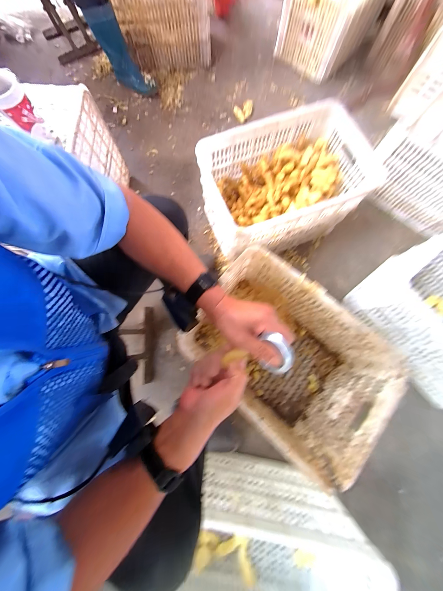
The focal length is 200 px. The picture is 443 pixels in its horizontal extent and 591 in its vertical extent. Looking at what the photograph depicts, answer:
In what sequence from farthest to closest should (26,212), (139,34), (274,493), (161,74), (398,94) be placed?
(161,74) → (139,34) → (398,94) → (274,493) → (26,212)

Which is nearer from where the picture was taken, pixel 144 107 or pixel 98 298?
pixel 98 298

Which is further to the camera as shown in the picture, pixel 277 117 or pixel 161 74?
pixel 161 74

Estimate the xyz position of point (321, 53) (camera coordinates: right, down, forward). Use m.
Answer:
(0.503, -1.207, 0.979)

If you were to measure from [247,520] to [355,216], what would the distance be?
108.7 cm

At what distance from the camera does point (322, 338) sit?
2.353ft

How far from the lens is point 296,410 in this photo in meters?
0.70

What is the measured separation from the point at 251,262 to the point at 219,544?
0.89 m

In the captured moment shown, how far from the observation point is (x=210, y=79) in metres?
1.08

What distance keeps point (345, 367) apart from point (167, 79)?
1667 millimetres

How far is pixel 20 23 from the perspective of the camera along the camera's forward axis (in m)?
1.10

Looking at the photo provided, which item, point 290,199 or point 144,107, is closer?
point 290,199

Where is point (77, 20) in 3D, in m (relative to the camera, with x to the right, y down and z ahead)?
(-0.775, -1.482, 1.056)

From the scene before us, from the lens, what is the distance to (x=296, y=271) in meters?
0.53

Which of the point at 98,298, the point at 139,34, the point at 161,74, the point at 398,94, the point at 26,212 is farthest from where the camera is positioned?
the point at 161,74

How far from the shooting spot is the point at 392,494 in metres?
0.61

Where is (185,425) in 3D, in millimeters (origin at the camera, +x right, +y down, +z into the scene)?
(-47, 170, 256)

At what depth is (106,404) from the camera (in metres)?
0.34

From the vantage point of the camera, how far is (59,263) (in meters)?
0.35

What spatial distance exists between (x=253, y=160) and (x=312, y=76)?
82.4 cm

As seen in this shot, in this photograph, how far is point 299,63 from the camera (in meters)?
1.07

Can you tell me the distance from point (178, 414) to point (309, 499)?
547 mm

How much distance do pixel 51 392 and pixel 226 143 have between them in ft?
2.57
